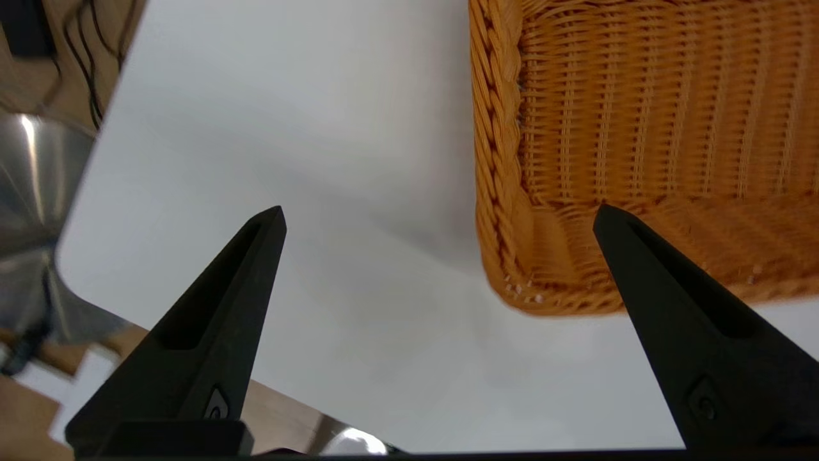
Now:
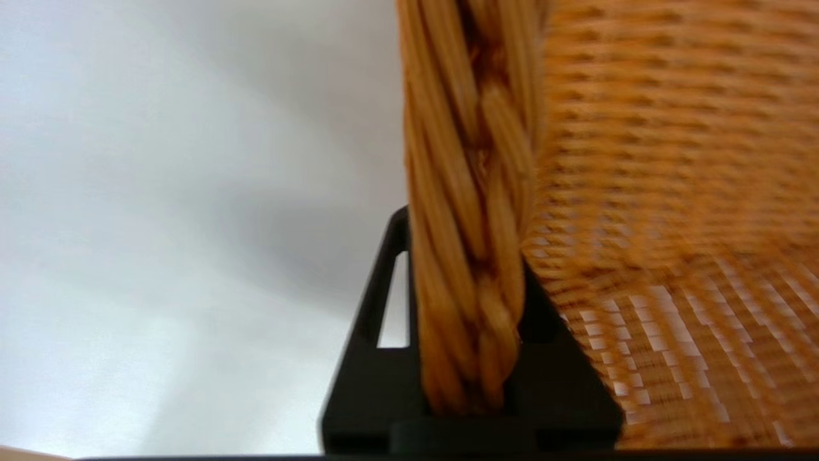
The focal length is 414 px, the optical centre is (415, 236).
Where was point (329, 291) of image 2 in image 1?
[451, 251]
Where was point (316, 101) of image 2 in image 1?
[452, 128]
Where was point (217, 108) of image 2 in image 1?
[402, 133]
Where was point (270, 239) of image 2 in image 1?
[419, 212]
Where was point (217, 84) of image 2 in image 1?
[404, 120]
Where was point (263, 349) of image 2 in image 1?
[405, 298]
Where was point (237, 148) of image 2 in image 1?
[408, 155]
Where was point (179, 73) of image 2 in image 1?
[386, 116]
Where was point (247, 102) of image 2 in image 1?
[417, 129]
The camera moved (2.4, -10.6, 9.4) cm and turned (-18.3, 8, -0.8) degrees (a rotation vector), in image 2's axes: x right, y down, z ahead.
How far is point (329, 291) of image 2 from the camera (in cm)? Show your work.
Match in image 1: (451, 251)
Lens distortion: small
With the camera's turn undone = (451, 251) rotated by (18.3, -8, 0.8) degrees = (394, 116)
Shift in y = 116 − 291 = -175 px
Pixels from centre = 116 − 236 = -120 px
Depth = (focal length × move down − pixels from centre × move ahead) ÷ shift = (414 × (-10.6) − (-120) × 9.4) ÷ (-175) = (-4388.4 − (-1128)) ÷ (-175) = -3260.4 ÷ (-175) = 18.6 cm
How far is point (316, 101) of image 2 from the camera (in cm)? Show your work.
Match in image 1: (452, 128)
Lens distortion: small
With the camera's turn undone = (452, 128) rotated by (18.3, -8, 0.8) degrees = (398, -31)
Shift in y = -31 − 101 = -132 px
Pixels from centre = -31 − 236 = -267 px
Depth = (focal length × move down − pixels from centre × move ahead) ÷ shift = (414 × (-10.6) − (-267) × 9.4) ÷ (-132) = (-4388.4 − (-2509.8)) ÷ (-132) = -1878.6 ÷ (-132) = 14.2 cm
